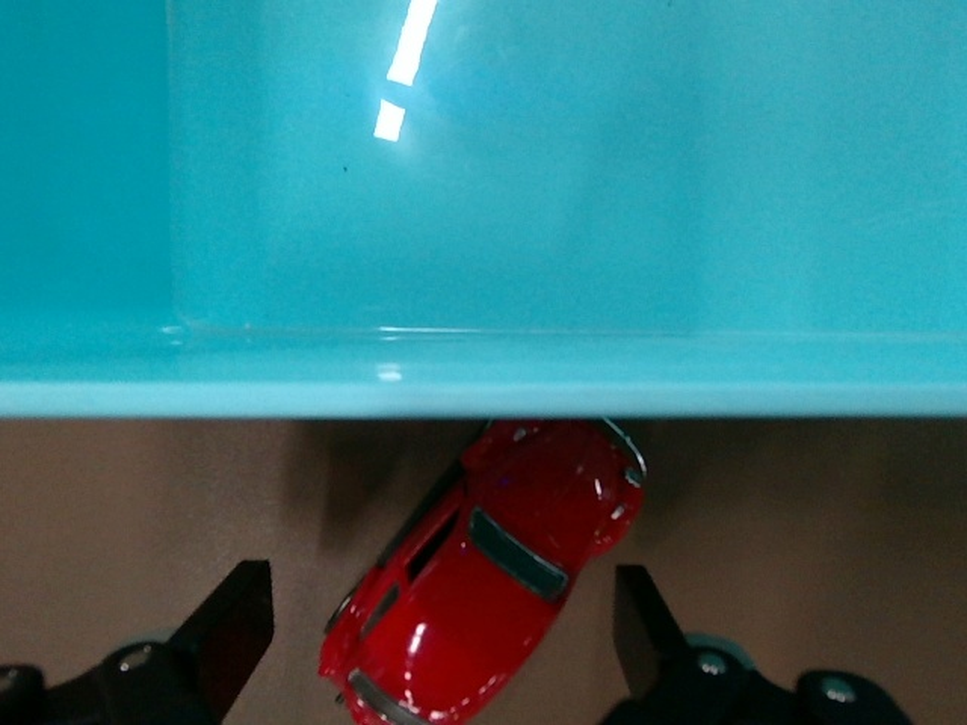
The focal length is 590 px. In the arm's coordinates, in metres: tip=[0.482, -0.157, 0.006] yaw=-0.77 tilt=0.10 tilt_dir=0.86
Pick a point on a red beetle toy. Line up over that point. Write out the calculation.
Red beetle toy: at (491, 582)
Going straight down, the gripper lands at: (448, 577)
Offset right in the image ≈ 0.013 m
Offset up in the image ≈ 0.004 m
Image right, in the arm's axes = (cos(yaw), sin(yaw)) = (cos(-0.77), sin(-0.77)) = (0.718, -0.696)
Image up, in the arm's axes = (-sin(yaw), cos(yaw)) = (0.696, 0.718)
Move = offset right × image right + offset up × image up = 0.013 × (0.718, -0.696) + 0.004 × (0.696, 0.718) = (0.012, -0.006) m
Goal = tip + move = (0.482, -0.157) + (0.012, -0.006) = (0.494, -0.163) m
Distance to move = √(0.012² + (-0.006)²) = 0.013 m
Lined up before the move (within 0.02 m)? 0.013 < 0.02, so yes
